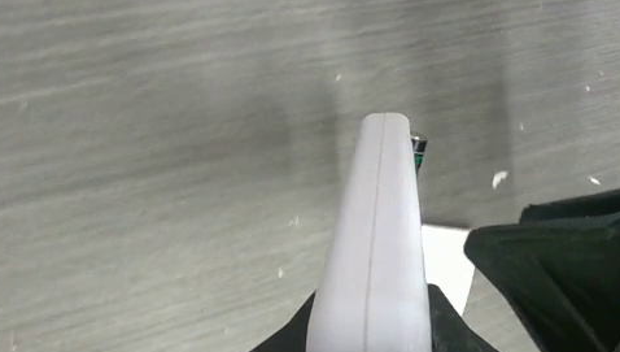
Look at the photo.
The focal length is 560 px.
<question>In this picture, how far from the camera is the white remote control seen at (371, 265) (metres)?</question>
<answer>about 0.087 metres</answer>
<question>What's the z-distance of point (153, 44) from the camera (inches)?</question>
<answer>about 8.3 inches</answer>
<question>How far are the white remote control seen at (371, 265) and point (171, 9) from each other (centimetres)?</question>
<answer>about 15.6 centimetres</answer>
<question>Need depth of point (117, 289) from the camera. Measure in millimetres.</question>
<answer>about 223 millimetres</answer>
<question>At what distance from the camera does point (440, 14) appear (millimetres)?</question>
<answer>about 244 millimetres</answer>
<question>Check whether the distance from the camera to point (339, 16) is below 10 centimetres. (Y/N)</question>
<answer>N</answer>
